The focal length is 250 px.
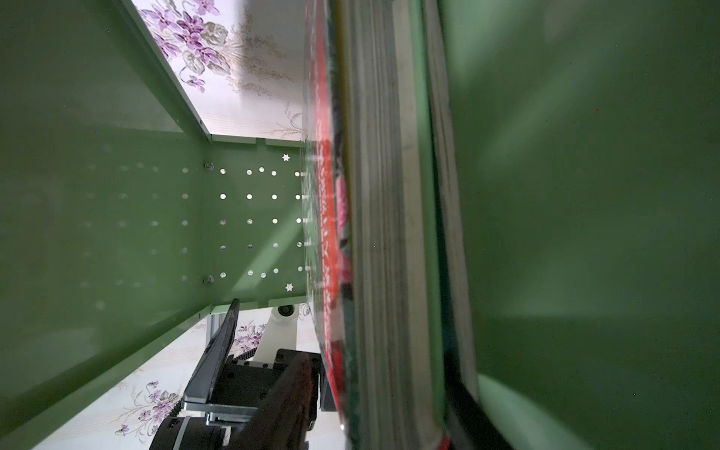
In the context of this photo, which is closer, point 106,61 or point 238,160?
point 106,61

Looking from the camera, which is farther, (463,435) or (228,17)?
(228,17)

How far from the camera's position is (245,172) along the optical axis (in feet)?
1.075

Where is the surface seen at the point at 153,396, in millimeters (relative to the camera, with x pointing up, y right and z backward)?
(-420, -544, -656)

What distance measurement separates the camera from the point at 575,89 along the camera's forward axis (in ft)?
0.161

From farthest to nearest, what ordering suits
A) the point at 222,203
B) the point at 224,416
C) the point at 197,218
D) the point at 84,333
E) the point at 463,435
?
the point at 222,203, the point at 197,218, the point at 224,416, the point at 84,333, the point at 463,435

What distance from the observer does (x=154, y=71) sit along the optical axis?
7.40 inches

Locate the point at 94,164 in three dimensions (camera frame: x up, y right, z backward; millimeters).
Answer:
(30, -146, -137)

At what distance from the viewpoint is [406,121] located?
0.234ft

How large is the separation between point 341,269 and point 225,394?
25.5cm

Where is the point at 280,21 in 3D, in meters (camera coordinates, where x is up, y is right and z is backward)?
(0.199, -0.086, -0.265)

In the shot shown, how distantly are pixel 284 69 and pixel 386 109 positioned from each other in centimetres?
30.3

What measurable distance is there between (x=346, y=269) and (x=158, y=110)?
0.747ft

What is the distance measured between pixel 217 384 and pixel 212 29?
0.336 metres

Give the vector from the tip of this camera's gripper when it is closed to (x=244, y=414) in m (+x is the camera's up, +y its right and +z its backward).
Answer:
(-0.120, -0.114, -0.147)

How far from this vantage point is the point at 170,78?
20.4 cm

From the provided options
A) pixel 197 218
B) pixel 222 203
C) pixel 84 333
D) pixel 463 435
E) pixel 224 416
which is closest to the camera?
pixel 463 435

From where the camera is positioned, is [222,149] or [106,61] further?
[222,149]

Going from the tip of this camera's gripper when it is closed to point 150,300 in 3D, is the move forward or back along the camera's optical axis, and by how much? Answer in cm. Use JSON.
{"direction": "forward", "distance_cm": 9.7}

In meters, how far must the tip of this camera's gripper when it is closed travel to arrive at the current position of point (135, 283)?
0.178

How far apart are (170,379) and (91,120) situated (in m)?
0.794

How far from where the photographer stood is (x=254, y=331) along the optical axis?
774mm

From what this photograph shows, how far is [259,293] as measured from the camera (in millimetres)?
324

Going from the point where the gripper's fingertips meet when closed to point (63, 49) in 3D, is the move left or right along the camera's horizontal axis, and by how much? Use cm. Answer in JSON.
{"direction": "left", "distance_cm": 13.5}

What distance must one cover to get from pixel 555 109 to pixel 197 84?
39.1 centimetres

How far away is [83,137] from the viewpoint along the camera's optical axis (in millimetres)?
129

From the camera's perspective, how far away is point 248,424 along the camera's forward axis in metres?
0.064
